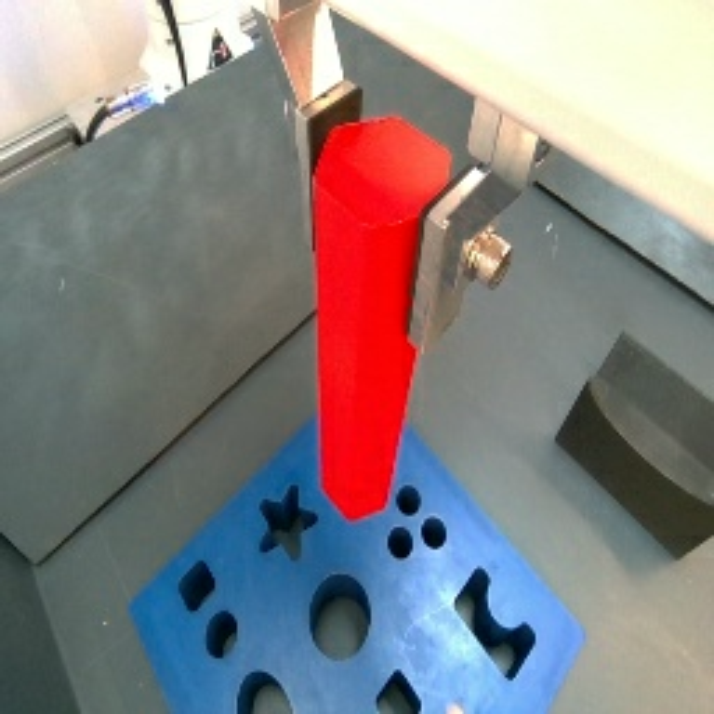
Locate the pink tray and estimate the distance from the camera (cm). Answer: I can't answer that: there isn't a pink tray in the photo.
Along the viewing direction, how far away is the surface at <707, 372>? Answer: 44.5 cm or so.
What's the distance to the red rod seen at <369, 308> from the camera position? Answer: Around 13.6 cm.
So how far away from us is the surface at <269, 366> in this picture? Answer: About 46.4 cm.
